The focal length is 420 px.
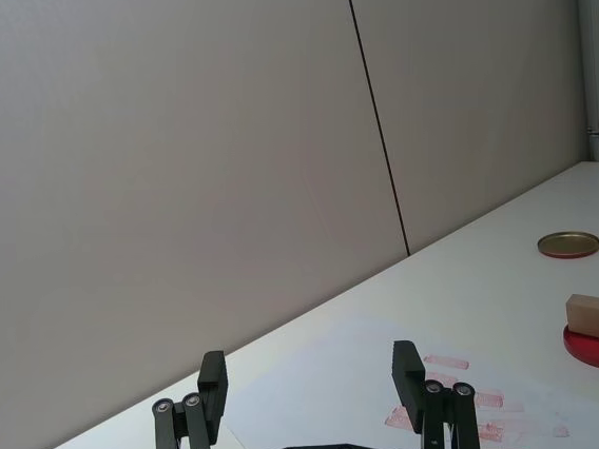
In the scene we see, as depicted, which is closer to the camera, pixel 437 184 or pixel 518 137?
pixel 437 184

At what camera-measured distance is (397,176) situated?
0.583 meters

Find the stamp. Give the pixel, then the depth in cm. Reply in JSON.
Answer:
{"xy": [594, 318], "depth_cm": 35.0}

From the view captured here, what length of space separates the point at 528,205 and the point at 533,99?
0.599 ft

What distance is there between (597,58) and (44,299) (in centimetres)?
89.6

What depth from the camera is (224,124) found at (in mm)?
455

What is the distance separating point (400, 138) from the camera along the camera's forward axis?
1.892ft

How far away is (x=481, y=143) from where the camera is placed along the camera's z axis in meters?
0.656

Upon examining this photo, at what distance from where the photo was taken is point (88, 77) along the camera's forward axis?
0.384 metres

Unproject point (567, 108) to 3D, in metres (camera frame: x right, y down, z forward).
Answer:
(0.479, -0.208, 0.748)

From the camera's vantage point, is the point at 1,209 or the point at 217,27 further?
the point at 217,27

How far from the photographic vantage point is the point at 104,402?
0.434 m

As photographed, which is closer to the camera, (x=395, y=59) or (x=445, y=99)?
(x=395, y=59)

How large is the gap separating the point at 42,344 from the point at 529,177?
755 millimetres

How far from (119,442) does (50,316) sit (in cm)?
13.9

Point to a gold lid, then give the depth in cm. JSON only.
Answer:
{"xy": [567, 243], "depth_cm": 52.7}

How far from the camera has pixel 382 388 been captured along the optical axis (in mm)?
378

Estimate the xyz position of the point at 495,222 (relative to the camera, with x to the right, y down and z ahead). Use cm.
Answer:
(29.6, -0.2, 63.6)

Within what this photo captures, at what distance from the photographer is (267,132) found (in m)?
0.481
